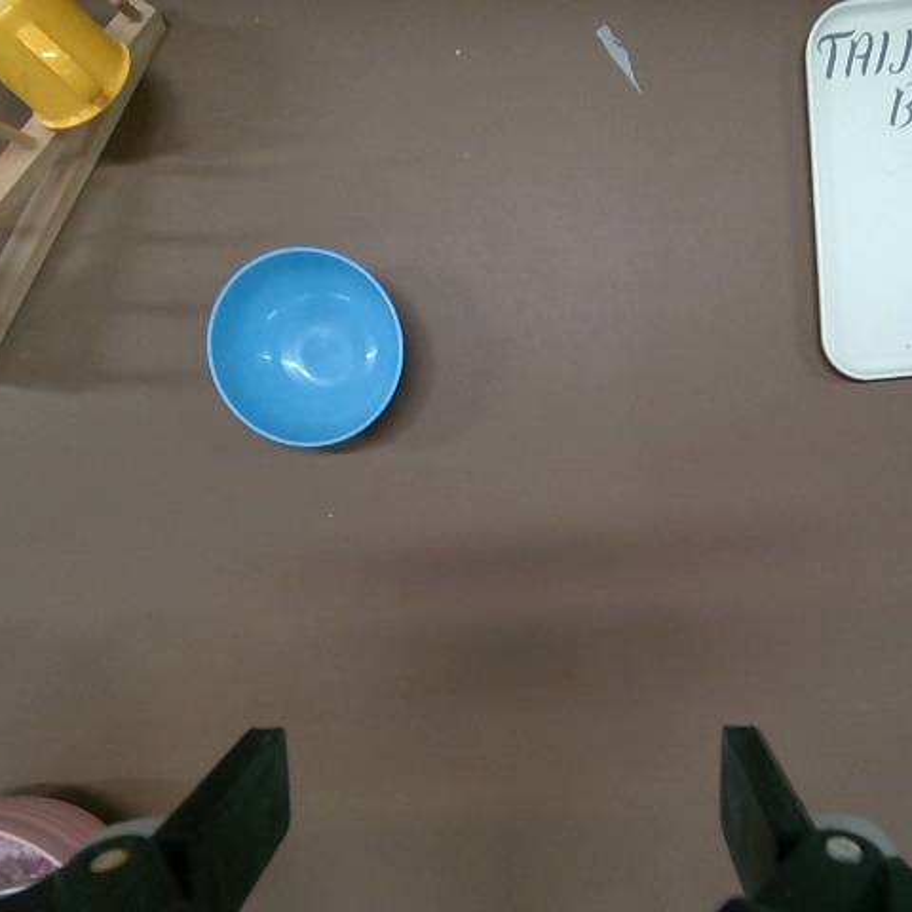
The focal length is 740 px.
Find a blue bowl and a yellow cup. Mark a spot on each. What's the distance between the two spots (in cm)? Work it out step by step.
Blue bowl: pixel (304, 342), depth: about 53.7 cm
Yellow cup: pixel (42, 48), depth: about 43.0 cm
Difference in the image plane: about 19.7 cm
Depth difference = 53.7 - 43.0 = 10.7 cm
Total distance = sqrt(difference in the image plane^2 + depth difference^2) = sqrt(19.7^2 + 10.7^2) = 22.4 cm
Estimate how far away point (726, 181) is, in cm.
53.2
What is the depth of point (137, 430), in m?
0.56
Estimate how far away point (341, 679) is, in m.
0.57
